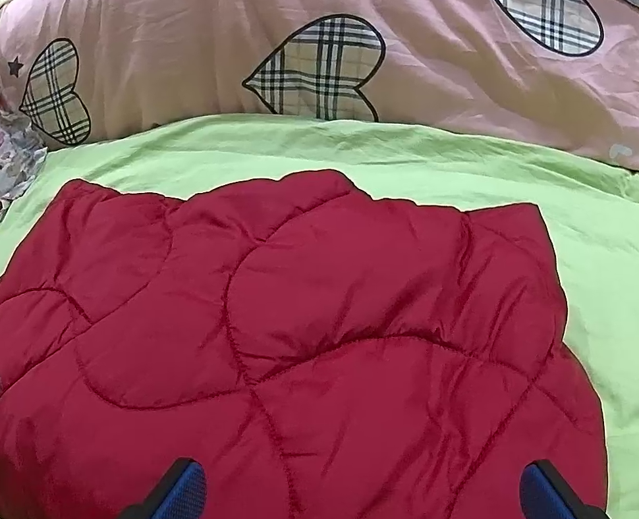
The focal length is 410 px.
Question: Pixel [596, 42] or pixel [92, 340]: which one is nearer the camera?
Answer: pixel [92, 340]

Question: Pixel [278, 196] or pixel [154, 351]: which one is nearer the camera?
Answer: pixel [154, 351]

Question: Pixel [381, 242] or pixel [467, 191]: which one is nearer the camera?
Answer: pixel [381, 242]

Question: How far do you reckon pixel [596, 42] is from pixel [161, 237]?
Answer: 55.6 cm

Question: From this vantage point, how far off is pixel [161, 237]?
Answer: 29.4 cm

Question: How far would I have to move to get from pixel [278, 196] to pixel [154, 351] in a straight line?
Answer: 13.4 cm

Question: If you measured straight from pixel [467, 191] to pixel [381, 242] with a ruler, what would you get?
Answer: 25.2 cm

